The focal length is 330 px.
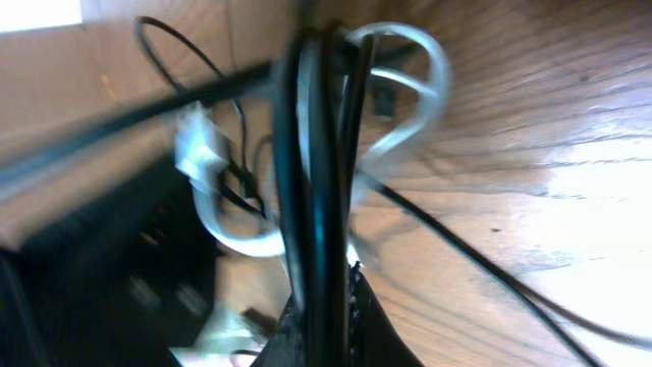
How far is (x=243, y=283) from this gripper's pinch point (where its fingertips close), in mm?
554

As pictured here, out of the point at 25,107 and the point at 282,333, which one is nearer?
the point at 282,333

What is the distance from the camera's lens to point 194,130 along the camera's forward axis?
0.429 feet

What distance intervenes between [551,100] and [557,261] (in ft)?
0.230

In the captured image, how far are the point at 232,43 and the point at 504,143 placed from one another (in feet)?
0.754

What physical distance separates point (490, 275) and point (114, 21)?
66.2 cm

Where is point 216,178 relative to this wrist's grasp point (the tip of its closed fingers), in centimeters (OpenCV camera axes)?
(-4.4, -3.6, 4.3)

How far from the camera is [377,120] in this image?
7.44 inches

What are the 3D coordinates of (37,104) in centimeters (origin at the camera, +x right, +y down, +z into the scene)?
(-66.8, -18.1, 76.5)

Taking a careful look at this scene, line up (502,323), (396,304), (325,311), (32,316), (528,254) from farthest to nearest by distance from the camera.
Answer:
1. (396,304)
2. (502,323)
3. (528,254)
4. (32,316)
5. (325,311)

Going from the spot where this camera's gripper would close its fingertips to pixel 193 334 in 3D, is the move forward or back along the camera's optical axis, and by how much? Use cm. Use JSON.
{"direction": "forward", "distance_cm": 4.0}

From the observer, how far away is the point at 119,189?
0.397 ft

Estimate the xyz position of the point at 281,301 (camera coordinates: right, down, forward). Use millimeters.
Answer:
(-59, 170, 472)

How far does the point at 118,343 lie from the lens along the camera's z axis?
0.369 ft

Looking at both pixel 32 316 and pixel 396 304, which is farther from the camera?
pixel 396 304

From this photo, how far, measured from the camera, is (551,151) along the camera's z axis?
0.126 meters

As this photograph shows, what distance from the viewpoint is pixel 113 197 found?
11.9 cm

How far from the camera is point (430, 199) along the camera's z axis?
183 millimetres

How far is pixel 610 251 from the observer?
0.124 metres

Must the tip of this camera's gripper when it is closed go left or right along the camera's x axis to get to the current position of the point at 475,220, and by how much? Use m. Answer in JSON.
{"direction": "right", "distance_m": 0.077}

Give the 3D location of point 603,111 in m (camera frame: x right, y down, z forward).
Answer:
(0.093, -0.023, 0.109)

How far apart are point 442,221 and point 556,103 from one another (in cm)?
8.3

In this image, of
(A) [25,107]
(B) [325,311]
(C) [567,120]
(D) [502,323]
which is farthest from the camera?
(A) [25,107]

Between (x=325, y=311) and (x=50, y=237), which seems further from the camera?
(x=50, y=237)

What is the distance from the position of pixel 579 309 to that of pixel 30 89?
1.040 meters

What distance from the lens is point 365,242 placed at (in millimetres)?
249

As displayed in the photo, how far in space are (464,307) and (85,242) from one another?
0.194 metres
